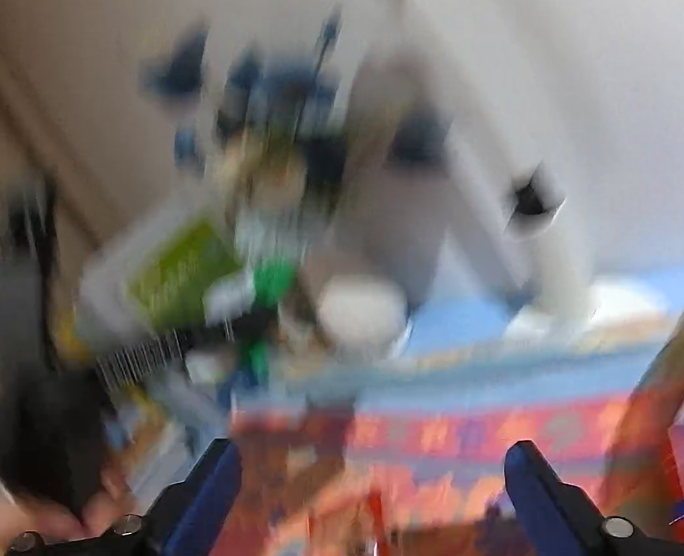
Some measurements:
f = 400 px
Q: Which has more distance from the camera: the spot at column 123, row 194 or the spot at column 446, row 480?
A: the spot at column 123, row 194
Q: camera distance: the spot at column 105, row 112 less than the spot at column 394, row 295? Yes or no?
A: no
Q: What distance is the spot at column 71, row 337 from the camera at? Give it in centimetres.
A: 60.8 centimetres
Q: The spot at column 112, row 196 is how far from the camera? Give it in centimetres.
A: 69.2 centimetres
